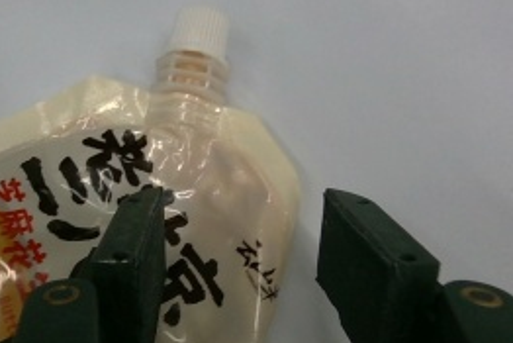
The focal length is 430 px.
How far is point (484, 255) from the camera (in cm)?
12.2
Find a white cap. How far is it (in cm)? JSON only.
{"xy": [200, 32], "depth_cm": 12.3}
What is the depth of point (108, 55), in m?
0.139
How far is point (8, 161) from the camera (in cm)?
11.9
